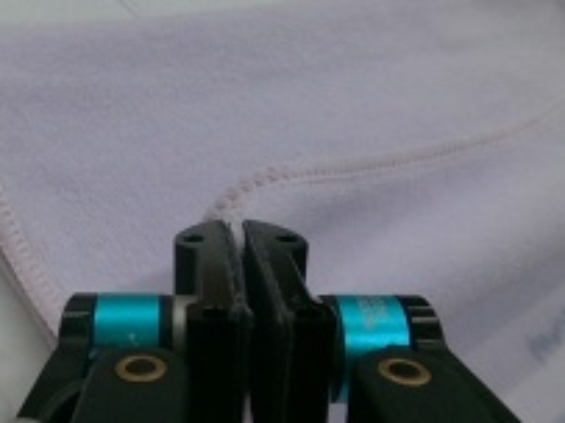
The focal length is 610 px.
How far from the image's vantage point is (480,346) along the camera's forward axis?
183 mm

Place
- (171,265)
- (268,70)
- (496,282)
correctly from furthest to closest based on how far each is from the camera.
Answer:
(268,70) > (496,282) > (171,265)

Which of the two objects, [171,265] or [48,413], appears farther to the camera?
[171,265]

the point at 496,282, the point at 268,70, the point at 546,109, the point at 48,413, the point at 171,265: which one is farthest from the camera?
the point at 546,109

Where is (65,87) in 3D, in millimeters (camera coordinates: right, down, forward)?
(-68, -39, 184)

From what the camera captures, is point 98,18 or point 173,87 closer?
point 173,87

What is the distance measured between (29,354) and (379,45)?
0.22 m

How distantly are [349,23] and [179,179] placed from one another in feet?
0.47

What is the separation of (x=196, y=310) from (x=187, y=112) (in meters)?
0.13

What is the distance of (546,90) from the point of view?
320 mm

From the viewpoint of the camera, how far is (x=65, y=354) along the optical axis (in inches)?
3.01

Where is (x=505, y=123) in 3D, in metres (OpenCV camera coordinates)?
(0.092, -0.036, 0.277)

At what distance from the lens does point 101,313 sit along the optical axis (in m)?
0.08

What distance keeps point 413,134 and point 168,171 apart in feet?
0.36

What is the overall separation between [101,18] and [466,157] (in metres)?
0.15

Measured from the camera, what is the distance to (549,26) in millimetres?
374

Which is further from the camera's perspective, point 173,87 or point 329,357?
point 173,87

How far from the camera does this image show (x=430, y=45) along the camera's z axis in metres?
0.31

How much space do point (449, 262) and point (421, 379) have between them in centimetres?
11.8

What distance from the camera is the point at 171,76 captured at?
0.694ft

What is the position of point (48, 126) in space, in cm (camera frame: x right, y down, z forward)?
(-6.9, -2.5, 17.2)

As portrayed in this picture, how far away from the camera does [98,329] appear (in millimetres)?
80

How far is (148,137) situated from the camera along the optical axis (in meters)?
0.19
